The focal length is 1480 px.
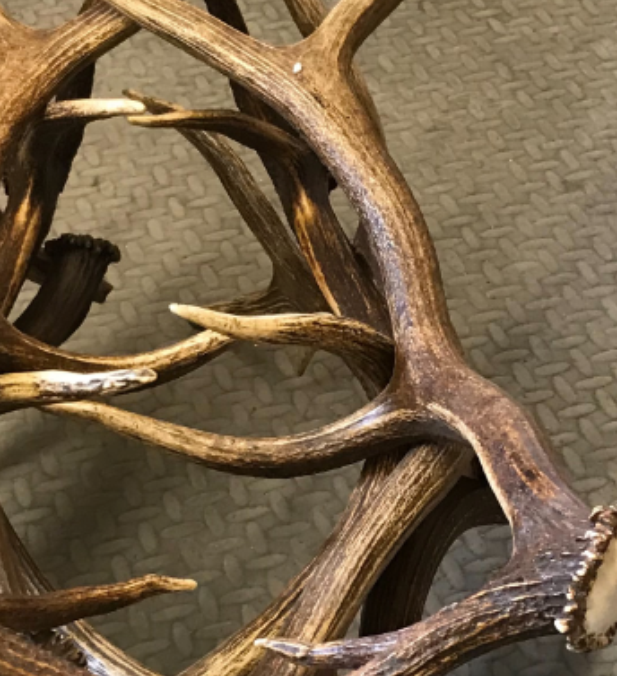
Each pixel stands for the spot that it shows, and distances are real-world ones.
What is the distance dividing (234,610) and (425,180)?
0.57 m

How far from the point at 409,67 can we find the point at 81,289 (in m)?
0.69

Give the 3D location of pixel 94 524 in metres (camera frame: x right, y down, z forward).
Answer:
(-0.19, 0.16, 1.28)

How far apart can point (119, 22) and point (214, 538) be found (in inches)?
18.0

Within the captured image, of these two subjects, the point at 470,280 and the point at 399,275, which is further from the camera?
the point at 470,280

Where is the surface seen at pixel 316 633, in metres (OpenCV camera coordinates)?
(0.00, 0.16, 0.82)

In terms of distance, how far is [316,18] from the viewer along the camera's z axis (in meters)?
1.16

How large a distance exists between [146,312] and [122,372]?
23.3 inches

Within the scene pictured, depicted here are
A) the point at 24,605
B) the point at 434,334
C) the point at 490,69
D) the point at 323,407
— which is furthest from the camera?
the point at 490,69

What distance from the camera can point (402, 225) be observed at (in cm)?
95

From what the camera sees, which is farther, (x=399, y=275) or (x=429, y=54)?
(x=429, y=54)

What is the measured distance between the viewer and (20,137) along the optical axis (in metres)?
1.01

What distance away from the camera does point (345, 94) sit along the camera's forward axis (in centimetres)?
102

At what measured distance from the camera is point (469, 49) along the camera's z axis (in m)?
1.76

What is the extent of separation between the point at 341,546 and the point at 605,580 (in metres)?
0.18

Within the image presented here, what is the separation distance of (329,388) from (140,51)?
1.84 feet

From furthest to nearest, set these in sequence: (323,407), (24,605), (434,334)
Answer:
(323,407)
(434,334)
(24,605)

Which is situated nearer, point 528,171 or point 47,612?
point 47,612

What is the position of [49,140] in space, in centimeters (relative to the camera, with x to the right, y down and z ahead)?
(-19, -14, 107)

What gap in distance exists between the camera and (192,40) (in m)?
1.04

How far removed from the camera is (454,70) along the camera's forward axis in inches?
68.0

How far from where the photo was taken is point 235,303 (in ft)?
4.15

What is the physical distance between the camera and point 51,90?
3.37 feet
